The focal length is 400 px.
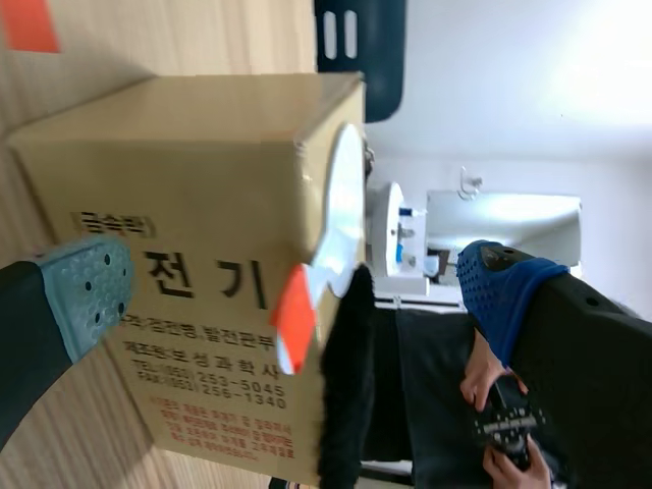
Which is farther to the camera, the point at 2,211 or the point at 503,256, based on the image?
the point at 2,211

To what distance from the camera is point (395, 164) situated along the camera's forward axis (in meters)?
2.356

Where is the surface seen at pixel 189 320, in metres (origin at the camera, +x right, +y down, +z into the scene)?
(-0.058, 0.032, 0.162)

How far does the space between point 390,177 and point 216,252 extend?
2278 mm

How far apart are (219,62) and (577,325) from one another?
278 mm

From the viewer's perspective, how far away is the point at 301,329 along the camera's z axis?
12.4 centimetres

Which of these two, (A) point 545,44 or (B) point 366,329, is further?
(A) point 545,44

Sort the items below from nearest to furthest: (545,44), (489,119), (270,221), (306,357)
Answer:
(270,221) < (306,357) < (545,44) < (489,119)

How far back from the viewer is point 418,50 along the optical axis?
1.520 meters

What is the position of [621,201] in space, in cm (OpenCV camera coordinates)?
(155.4, -22.2, 211.3)

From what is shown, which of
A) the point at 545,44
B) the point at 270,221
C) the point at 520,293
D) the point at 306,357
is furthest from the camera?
the point at 545,44

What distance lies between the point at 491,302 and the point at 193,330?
12.0cm

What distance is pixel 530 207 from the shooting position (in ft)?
7.446

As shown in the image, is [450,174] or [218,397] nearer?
[218,397]

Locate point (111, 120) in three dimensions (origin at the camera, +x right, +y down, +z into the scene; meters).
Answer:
(-0.081, -0.045, 0.145)

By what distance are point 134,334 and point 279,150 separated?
0.119 m

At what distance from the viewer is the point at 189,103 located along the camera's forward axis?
0.158 meters

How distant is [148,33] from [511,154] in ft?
7.449

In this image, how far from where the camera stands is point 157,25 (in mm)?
213

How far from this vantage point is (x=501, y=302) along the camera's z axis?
92mm

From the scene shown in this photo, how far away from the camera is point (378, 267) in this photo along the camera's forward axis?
2070 mm

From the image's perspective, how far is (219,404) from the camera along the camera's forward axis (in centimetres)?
18.4

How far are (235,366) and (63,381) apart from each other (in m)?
0.081
